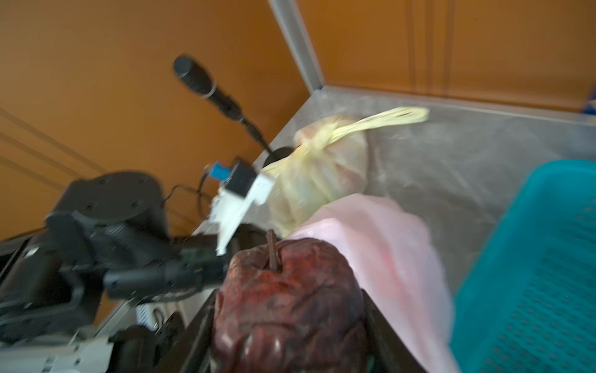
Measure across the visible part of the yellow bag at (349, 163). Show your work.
Actual size ≈ 16.0 cm
Endpoints: (323, 119), (364, 189)
Size in the image = √((364 − 323)² + (189 − 119)²) = 81 px
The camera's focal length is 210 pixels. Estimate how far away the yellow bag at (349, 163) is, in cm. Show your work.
Depth = focal length × actual size / size in the image = 210 × 16.0 / 81 = 41.5 cm
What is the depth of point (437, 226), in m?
0.34
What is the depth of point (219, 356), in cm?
6.1
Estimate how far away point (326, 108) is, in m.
0.67
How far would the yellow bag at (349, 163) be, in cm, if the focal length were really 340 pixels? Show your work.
Depth = focal length × actual size / size in the image = 340 × 16.0 / 81 = 67.2 cm
